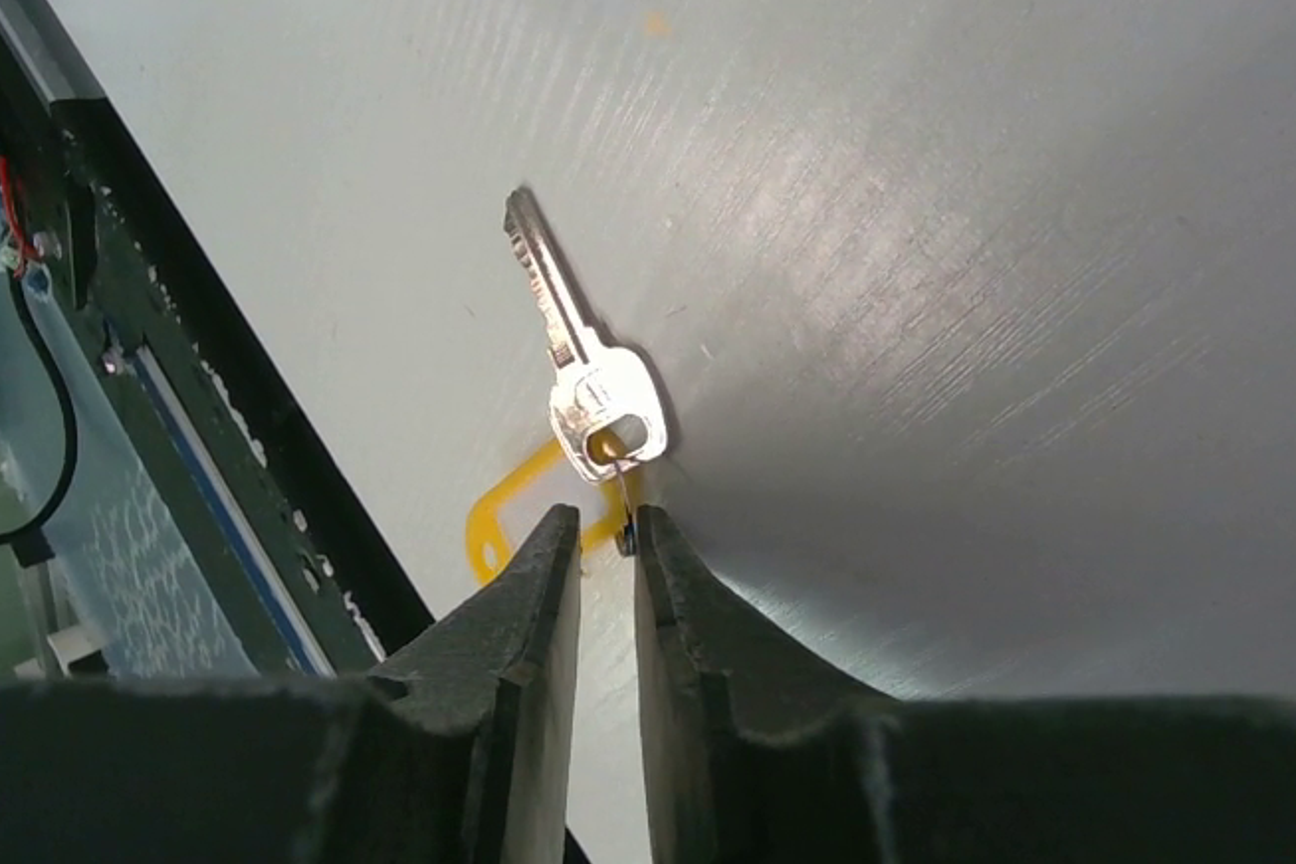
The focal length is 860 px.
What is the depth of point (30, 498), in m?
0.725
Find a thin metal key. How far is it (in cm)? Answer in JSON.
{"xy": [605, 393], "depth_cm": 14.4}
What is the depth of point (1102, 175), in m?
0.085
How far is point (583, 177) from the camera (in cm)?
13.8
